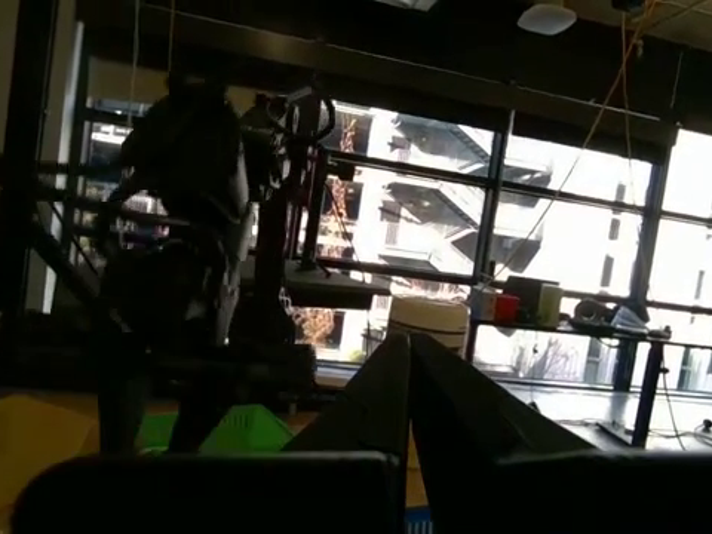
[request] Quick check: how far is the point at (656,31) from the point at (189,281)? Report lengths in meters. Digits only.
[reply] 4.24
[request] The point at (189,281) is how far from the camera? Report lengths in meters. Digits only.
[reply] 0.27
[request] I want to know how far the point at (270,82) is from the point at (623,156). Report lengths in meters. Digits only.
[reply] 2.83
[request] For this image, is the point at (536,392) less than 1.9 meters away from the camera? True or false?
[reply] False
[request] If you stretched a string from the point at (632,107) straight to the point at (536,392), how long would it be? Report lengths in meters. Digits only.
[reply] 2.29
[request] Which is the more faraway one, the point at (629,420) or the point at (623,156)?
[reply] point at (623,156)
